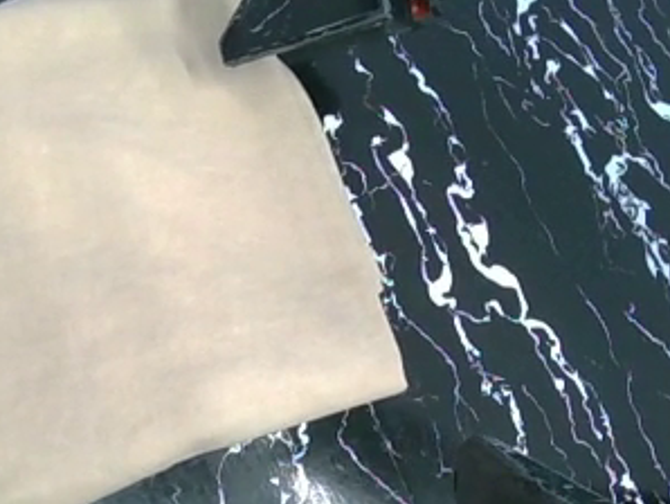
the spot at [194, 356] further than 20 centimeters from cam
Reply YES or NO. YES
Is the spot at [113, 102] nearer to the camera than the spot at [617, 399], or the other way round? spot at [113, 102]
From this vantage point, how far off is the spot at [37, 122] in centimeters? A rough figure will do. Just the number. 38
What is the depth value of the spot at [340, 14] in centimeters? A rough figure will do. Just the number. 39
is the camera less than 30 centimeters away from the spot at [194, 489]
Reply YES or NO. NO
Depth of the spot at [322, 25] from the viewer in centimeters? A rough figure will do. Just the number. 39
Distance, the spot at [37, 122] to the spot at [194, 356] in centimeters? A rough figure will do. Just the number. 12
